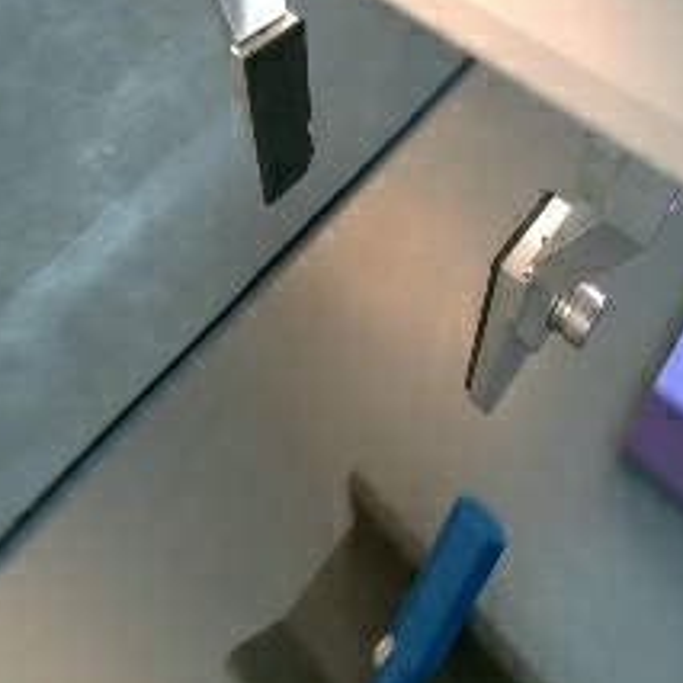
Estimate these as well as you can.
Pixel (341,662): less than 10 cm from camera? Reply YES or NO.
NO

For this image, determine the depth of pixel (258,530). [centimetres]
28.0

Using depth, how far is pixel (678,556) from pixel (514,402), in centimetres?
10.1

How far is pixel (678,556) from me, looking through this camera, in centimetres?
24.9

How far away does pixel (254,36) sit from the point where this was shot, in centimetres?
14.9

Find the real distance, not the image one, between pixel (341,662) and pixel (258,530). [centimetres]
7.3

